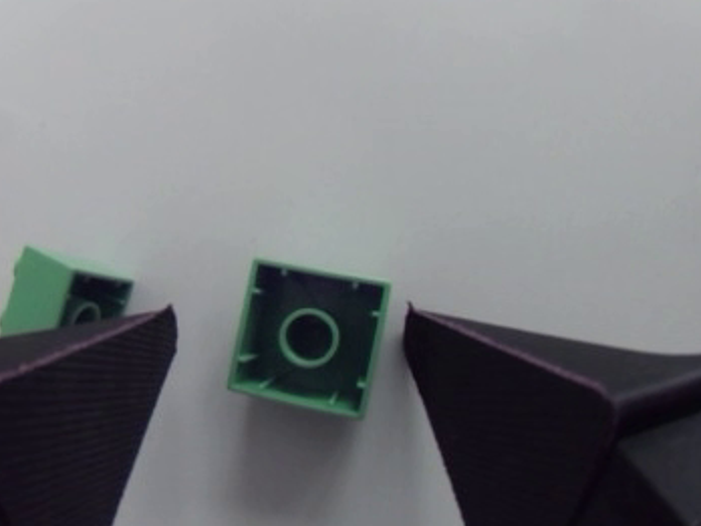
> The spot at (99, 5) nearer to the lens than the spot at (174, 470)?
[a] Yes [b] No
[b]
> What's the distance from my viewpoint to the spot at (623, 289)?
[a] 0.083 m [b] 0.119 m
[b]
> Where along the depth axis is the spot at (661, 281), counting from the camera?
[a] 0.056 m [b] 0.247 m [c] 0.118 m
[c]
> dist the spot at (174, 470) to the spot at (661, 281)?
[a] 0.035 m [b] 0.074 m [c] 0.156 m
[c]
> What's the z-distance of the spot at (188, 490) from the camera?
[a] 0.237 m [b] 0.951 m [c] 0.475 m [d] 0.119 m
[d]
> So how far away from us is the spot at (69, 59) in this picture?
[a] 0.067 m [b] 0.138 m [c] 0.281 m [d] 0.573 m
[b]
